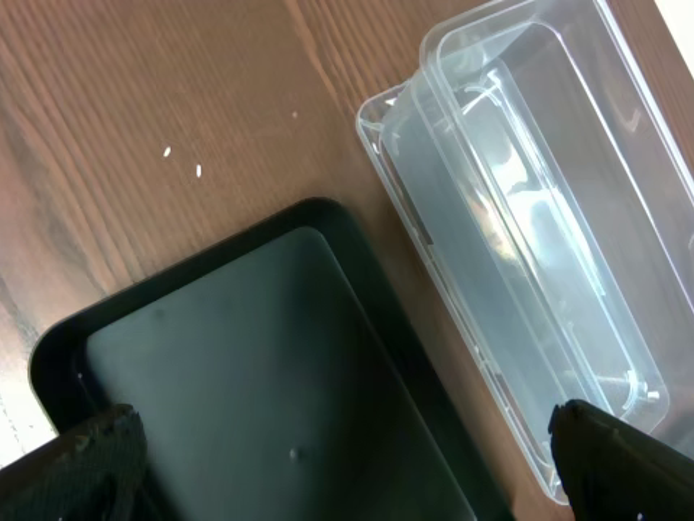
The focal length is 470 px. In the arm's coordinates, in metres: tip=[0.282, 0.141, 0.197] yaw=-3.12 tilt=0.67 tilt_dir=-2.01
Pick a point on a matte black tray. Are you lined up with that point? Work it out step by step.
Matte black tray: at (256, 348)
Spot straight below the gripper: (232, 358)
Offset right in the picture ≈ 0.015 m
Offset up in the picture ≈ 0.007 m
Picture right, in the arm's axes = (cos(yaw), sin(yaw)) = (cos(-3.12), sin(-3.12)) = (-1.000, -0.022)
Picture up, in the arm's axes = (-sin(yaw), cos(yaw)) = (0.022, -1.000)
Move = offset right · picture right + offset up · picture up = 0.015 · (-1.000, -0.022) + 0.007 · (0.022, -1.000) = (-0.015, -0.007) m
Goal = tip + move = (0.282, 0.141) + (-0.015, -0.007) = (0.267, 0.134) m
Distance to move = √((-0.015)² + (-0.007)²) = 0.017 m
Lined up (within 0.02 m)? 0.017 < 0.02, so yes
